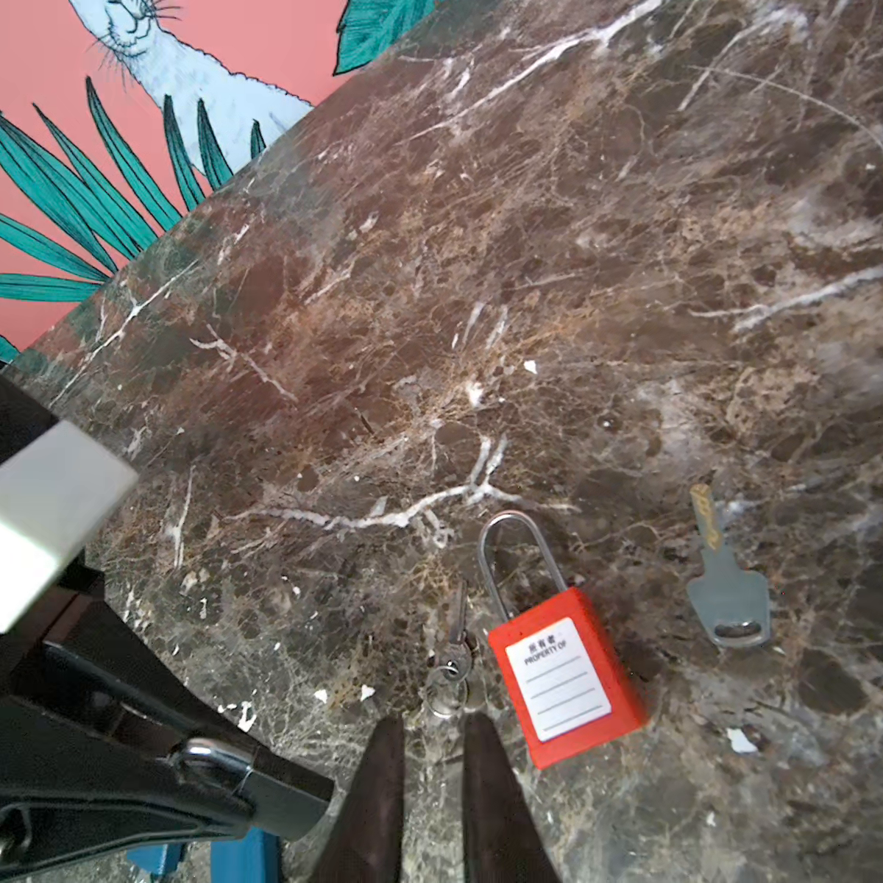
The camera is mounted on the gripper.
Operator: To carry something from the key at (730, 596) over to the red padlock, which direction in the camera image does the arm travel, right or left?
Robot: left
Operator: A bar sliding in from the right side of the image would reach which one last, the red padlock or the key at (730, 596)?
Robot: the red padlock
